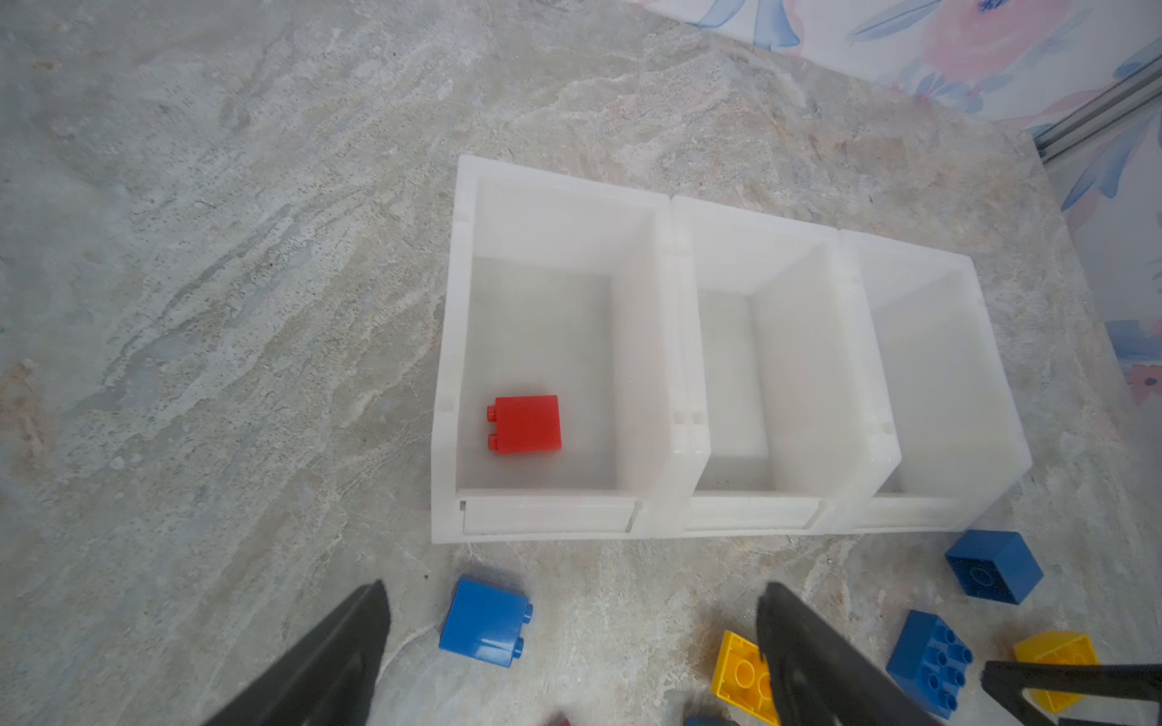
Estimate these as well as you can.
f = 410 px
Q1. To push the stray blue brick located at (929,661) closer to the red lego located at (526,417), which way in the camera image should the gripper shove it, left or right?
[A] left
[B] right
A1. [A] left

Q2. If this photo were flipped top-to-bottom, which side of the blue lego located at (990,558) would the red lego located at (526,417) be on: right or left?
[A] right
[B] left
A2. [B] left

